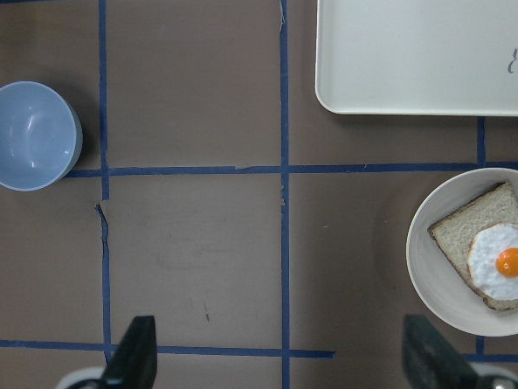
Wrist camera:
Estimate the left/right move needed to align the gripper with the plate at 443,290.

Right: 231 millimetres

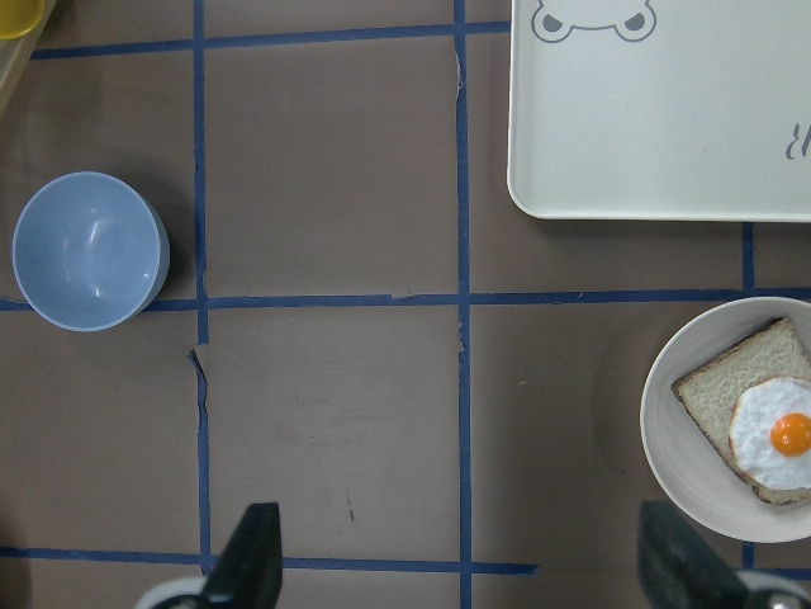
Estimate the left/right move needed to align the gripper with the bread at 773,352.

Right: 283 millimetres

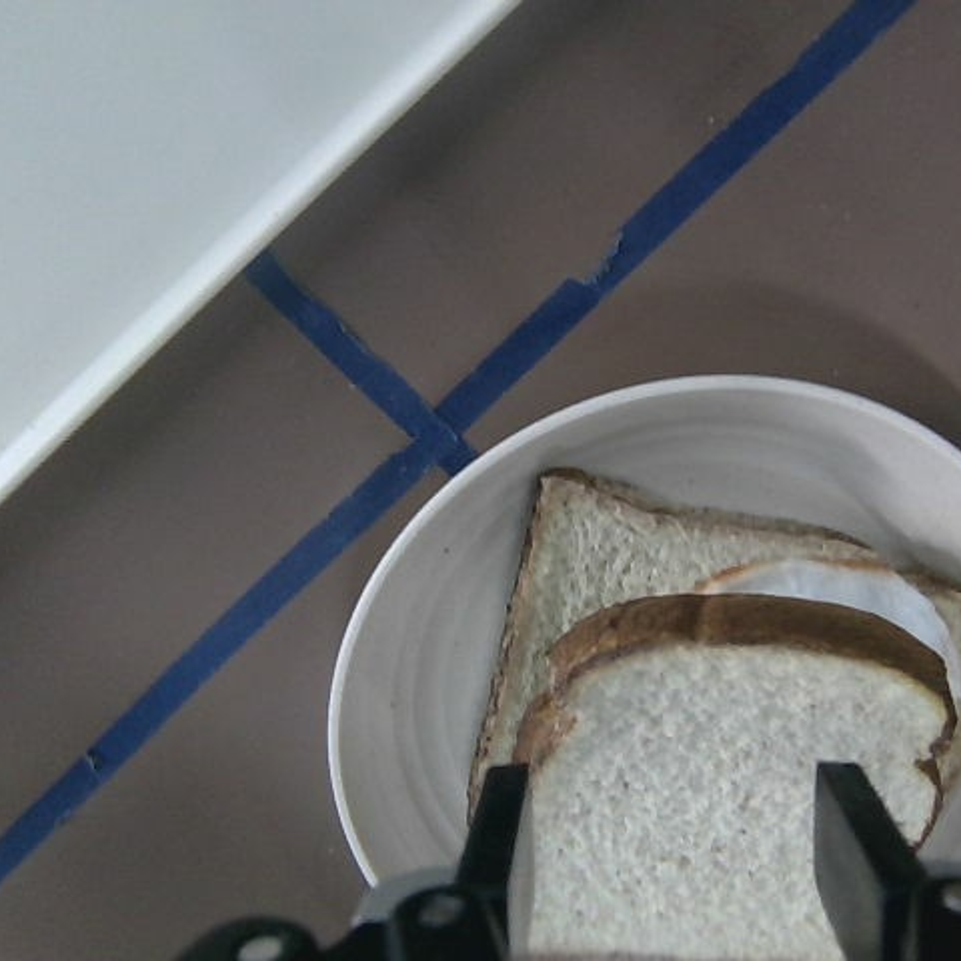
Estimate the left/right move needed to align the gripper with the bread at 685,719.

Right: 10 millimetres

